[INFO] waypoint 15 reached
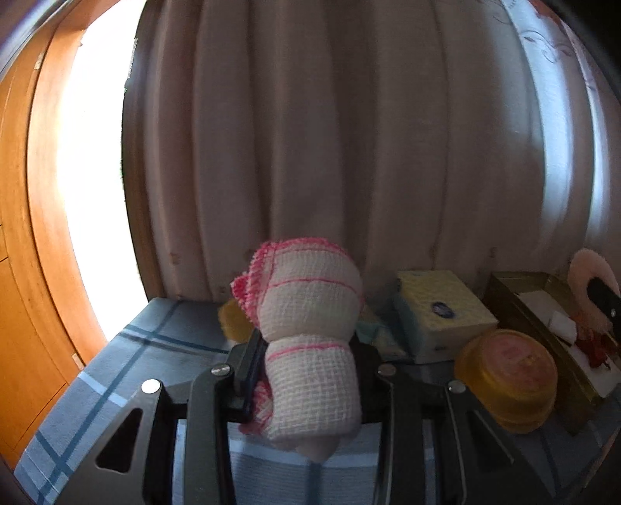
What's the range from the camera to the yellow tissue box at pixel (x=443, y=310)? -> 20.7 cm
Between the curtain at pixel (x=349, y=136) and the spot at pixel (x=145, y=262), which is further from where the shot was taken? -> the spot at pixel (x=145, y=262)
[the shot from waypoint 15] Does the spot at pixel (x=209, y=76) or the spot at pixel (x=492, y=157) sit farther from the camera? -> the spot at pixel (x=492, y=157)
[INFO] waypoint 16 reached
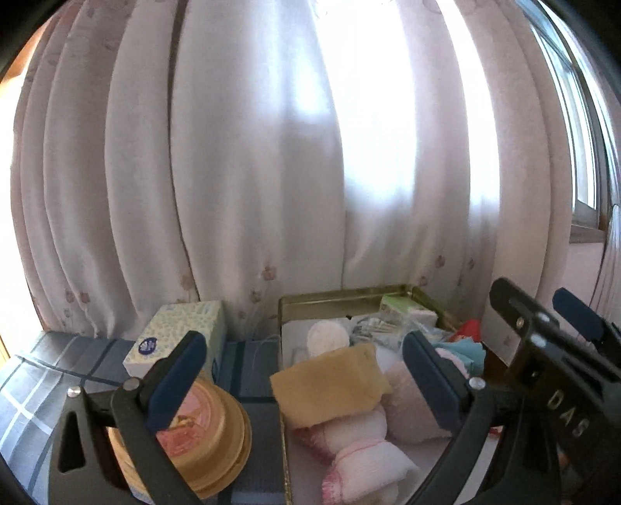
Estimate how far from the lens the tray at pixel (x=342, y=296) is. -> 31.4 cm
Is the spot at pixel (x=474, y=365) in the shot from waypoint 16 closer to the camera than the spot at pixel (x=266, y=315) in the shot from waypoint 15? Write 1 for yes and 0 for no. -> 0
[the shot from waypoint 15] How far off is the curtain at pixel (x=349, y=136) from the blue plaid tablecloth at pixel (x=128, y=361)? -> 34.8 cm
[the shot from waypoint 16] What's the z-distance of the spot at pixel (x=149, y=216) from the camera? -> 23.1 cm
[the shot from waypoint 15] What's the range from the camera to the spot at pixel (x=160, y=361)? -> 20.8 cm
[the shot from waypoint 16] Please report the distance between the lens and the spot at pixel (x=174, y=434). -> 10.6 cm
